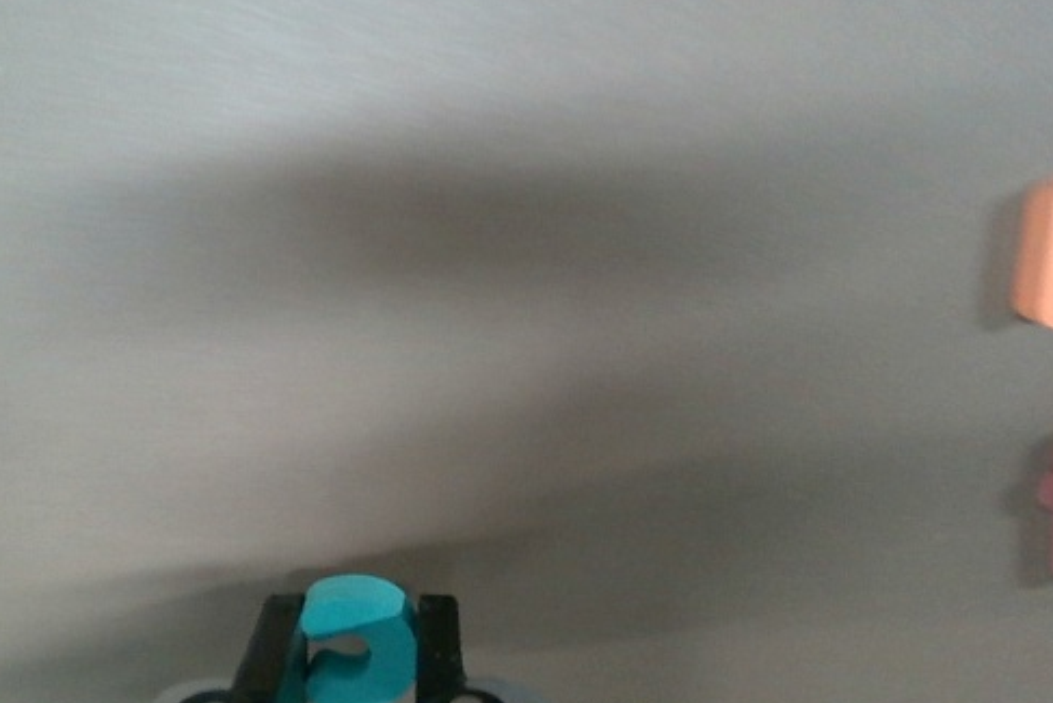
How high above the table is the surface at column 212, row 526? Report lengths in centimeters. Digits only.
0.0

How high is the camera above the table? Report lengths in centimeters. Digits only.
14.8

